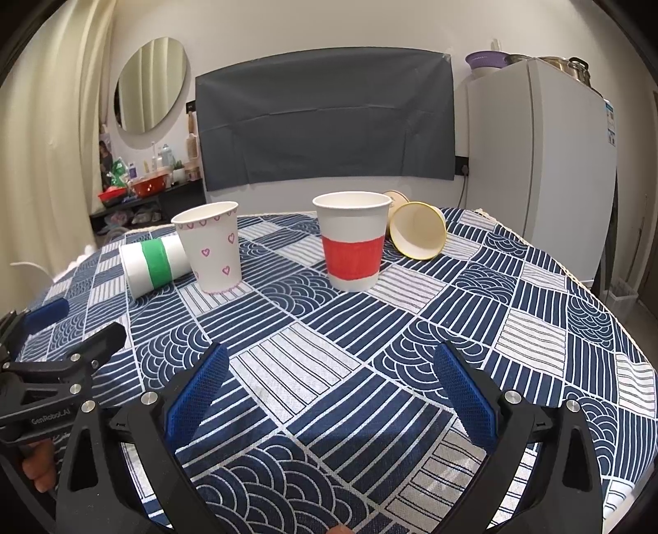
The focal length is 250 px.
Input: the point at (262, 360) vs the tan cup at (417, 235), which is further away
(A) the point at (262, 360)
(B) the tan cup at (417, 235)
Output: B
